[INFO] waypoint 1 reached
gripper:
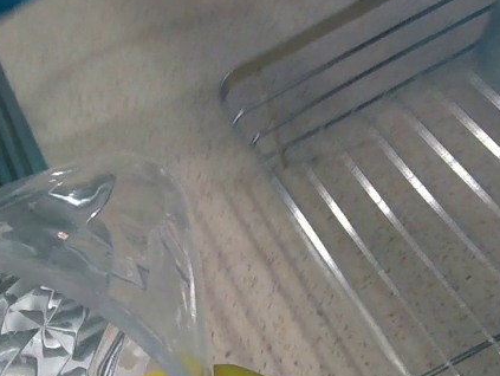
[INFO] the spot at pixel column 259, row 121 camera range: 42.8 cm
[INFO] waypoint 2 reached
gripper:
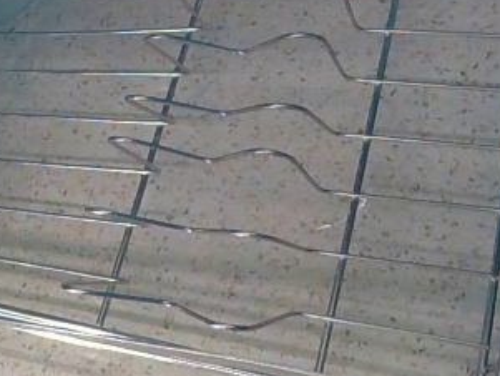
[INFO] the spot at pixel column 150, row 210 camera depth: 36.2 cm
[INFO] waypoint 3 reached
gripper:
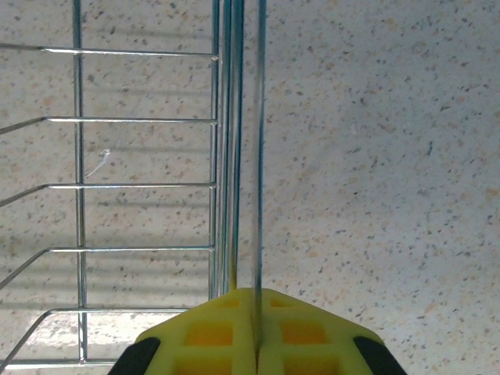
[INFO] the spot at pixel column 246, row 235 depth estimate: 17.3 cm
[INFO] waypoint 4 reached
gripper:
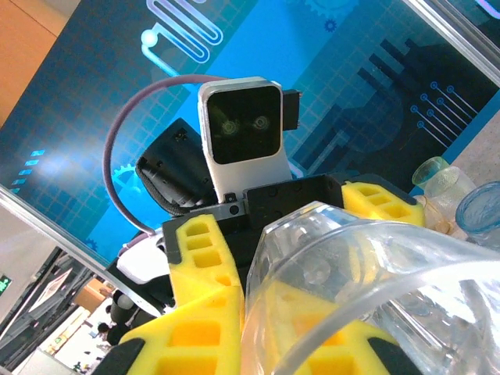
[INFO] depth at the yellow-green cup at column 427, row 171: 63.2 cm
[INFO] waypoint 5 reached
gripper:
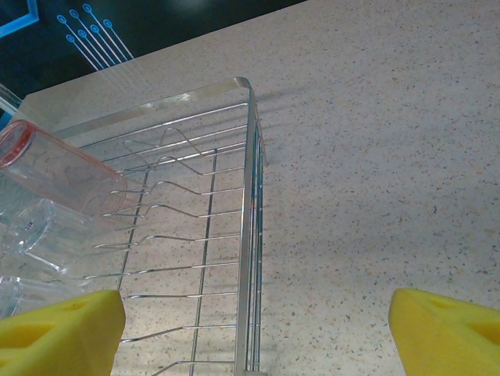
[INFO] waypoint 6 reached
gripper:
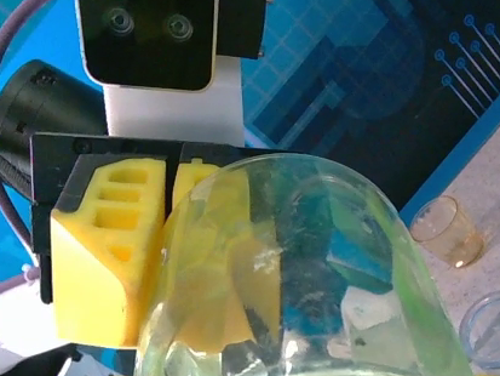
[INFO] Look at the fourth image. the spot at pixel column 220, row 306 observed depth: 7.9 cm
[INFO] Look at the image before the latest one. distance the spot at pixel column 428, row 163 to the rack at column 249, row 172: 19.9 cm
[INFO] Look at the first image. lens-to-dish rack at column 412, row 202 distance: 36.8 cm
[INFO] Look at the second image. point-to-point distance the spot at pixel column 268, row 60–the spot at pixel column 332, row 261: 12.9 cm
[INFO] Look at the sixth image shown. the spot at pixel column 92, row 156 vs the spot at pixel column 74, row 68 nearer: The spot at pixel column 92, row 156
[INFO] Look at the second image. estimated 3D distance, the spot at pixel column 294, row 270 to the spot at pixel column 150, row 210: 9.0 cm
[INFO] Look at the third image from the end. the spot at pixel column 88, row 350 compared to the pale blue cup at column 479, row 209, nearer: The pale blue cup at column 479, row 209
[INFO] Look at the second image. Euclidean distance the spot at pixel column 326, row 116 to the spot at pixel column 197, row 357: 14.5 cm
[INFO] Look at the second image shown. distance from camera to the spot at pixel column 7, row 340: 34.8 cm
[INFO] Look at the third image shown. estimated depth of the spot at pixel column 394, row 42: 16.7 cm
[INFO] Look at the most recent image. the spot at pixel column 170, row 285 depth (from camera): 9.4 cm
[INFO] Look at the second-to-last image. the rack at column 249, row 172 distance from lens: 25.5 cm
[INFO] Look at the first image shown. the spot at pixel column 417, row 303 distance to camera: 33.2 cm
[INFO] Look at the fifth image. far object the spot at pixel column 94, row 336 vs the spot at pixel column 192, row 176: The spot at pixel column 192, row 176
